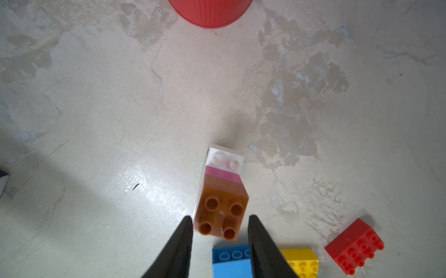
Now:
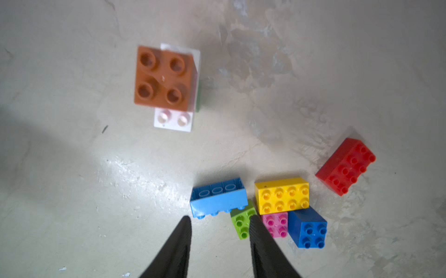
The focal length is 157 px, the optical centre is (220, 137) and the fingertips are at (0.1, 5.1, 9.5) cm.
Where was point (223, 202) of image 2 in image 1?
[243, 269]
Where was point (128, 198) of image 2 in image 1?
[148, 250]
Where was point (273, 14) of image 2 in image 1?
[306, 103]
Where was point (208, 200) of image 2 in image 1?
[229, 265]
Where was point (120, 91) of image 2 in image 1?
[156, 154]
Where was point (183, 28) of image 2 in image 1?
[222, 106]
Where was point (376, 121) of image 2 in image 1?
[387, 207]
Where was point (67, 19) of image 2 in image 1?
[116, 85]
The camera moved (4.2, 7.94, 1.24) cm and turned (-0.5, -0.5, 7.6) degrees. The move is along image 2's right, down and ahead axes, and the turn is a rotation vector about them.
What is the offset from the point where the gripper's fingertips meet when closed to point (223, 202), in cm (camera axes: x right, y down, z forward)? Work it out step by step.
Match in image 1: (243, 269)
Lens distortion: small
Without the rotation = (243, 269) rotated by (0.5, 0.5, -7.6) degrees = (261, 263)
Disparity in y = 263 - 202 = 61 px
Pixels from centre = 263 - 137 = 126 px
Depth = (focal length * move down - pixels from centre * move ahead) / disparity = (157 * 7.94 - 126 * 1.24) / 61 = (1246.58 - 156.24) / 61 = 1090.34 / 61 = 17.9 cm
Right of the camera: about 0.4 cm
Down from the camera: about 6.9 cm
Offset = (right, down, depth) - fingertips = (0.4, 6.9, 17.9) - (0.1, 5.1, 9.5) = (0.3, 1.8, 8.4) cm
Between the fingers? no
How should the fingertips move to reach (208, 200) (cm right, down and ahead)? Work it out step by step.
Match in image 1: (229, 265)
Lens distortion: small
Without the rotation = (229, 265) rotated by (0.5, 0.5, -7.6) degrees = (247, 260)
Disparity in y = 260 - 200 = 60 px
Pixels from centre = 260 - 137 = 123 px
Depth = (focal length * move down - pixels from centre * move ahead) / disparity = (157 * 7.94 - 123 * 1.24) / 60 = (1246.58 - 152.52) / 60 = 1094.06 / 60 = 18.2 cm
Right of the camera: about -1.4 cm
Down from the camera: about 6.9 cm
Offset = (right, down, depth) - fingertips = (-1.4, 6.9, 18.2) - (0.1, 5.1, 9.5) = (-1.5, 1.8, 8.7) cm
Between the fingers? no
